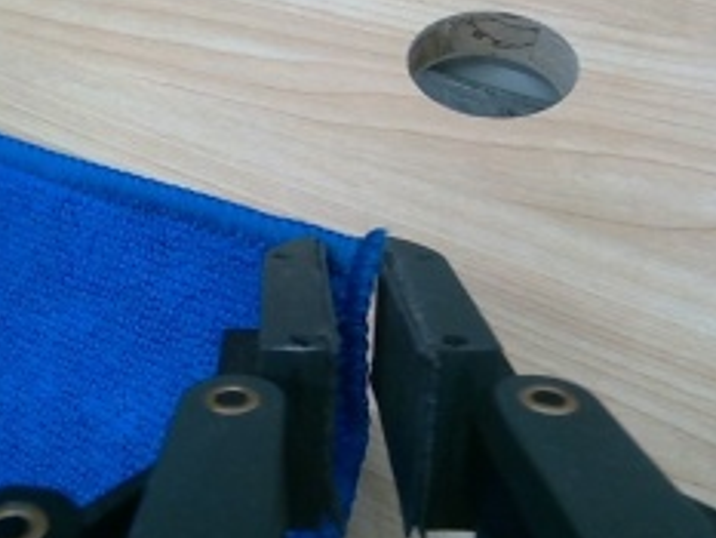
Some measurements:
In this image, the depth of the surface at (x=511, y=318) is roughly 153mm.
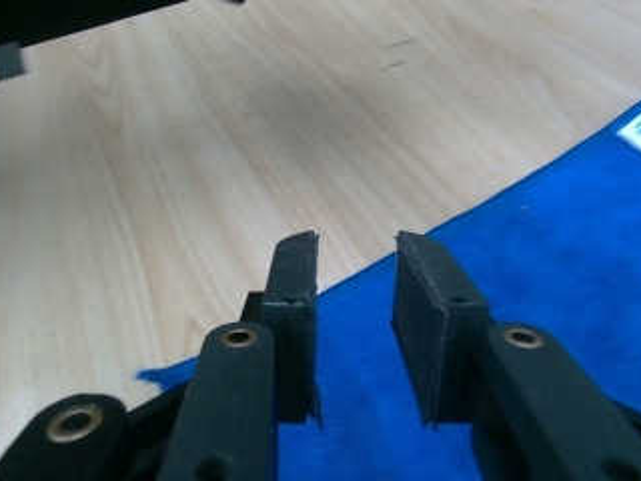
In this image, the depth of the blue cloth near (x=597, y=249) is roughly 183mm.
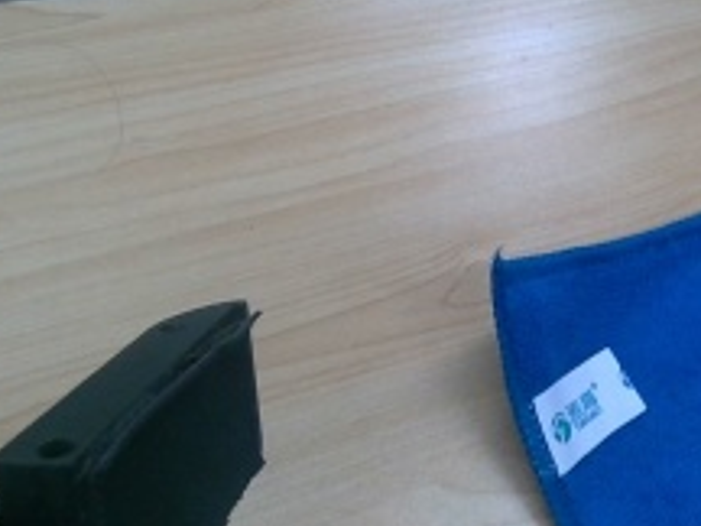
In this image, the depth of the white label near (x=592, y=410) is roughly 182mm.
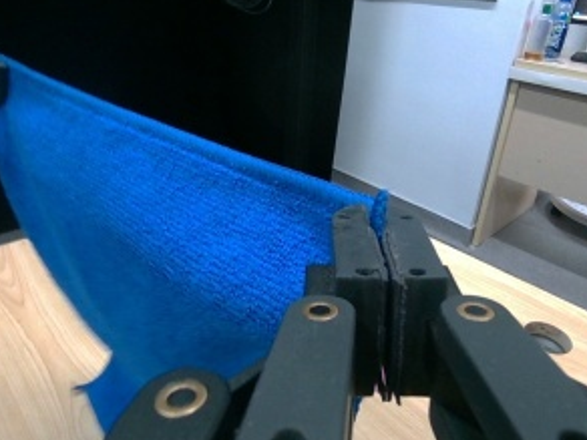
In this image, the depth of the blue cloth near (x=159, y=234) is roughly 175mm.
